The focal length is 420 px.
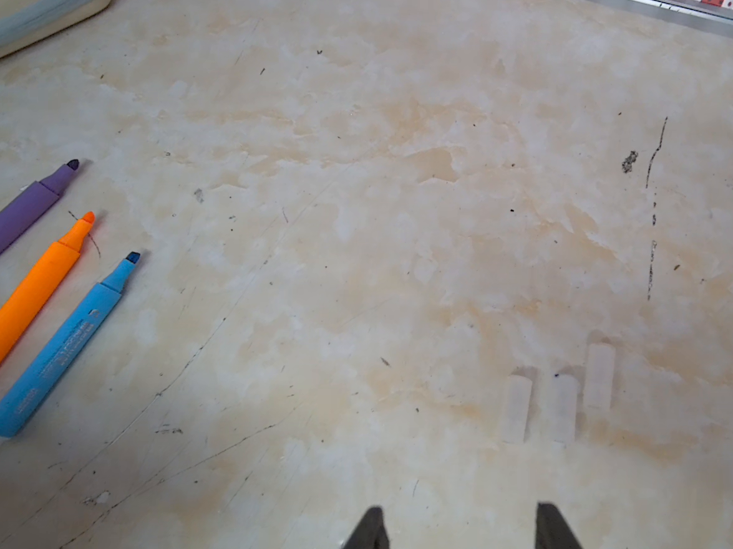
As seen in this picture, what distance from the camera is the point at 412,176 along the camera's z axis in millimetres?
312

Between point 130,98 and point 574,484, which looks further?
point 130,98

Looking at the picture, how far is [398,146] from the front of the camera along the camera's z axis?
325 millimetres

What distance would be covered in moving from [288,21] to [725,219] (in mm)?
382

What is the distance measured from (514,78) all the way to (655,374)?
23.8 cm

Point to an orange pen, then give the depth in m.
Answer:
[20, 304], 0.314 m

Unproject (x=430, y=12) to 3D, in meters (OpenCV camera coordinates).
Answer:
(0.058, -0.213, 0.374)

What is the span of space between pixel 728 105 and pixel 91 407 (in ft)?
1.595

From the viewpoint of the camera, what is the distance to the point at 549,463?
0.720ft

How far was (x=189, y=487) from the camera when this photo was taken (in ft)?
0.854

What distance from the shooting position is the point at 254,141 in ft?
1.150

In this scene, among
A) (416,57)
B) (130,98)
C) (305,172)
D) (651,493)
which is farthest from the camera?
(130,98)

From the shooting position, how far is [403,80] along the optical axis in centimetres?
34.9

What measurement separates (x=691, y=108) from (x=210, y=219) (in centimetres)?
37.1

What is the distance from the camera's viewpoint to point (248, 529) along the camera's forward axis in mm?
244

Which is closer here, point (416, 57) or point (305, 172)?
point (305, 172)

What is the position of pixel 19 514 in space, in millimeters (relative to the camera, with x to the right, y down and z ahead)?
(-186, 125, 275)

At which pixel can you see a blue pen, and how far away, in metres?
(61,349), 0.298 metres

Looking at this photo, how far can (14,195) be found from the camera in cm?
36.8
